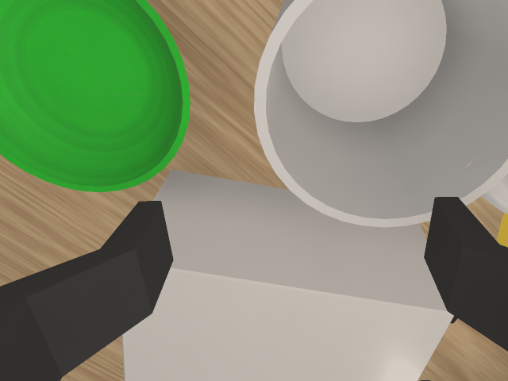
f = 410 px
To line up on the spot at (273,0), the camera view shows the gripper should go up.
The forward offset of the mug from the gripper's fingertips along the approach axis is 8.2cm.
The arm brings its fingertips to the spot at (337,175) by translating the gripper 1.4cm to the right, 0.2cm up and 2.9cm forward.
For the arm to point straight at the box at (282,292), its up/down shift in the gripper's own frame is 4.1cm down.
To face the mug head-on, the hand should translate 4.7cm to the right and 1.0cm up.
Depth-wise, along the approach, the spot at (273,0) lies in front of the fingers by 8.6cm.
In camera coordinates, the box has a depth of 15.0cm.
